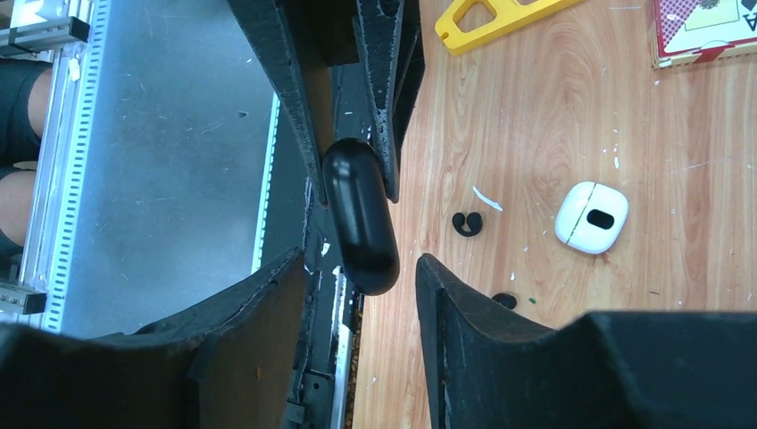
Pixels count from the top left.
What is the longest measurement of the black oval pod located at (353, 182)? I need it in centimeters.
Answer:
6.3 cm
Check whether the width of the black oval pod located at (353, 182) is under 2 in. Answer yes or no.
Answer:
yes
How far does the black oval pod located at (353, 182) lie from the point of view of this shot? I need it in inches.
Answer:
5.9 in
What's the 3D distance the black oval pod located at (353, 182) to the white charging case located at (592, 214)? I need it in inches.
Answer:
8.9 in
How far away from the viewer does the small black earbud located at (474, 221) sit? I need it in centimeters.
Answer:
34.0 cm
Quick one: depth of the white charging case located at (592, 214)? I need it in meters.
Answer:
0.292 m
